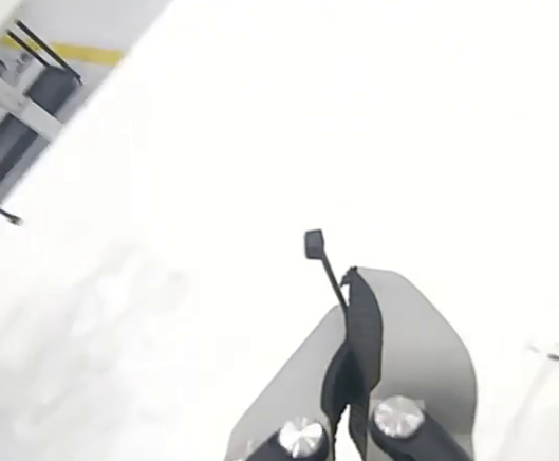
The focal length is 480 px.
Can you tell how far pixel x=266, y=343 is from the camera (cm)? 35.1
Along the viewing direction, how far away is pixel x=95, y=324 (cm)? 48.1
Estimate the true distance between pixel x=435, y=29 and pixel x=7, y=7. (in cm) 141.1
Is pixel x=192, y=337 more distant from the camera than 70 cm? no
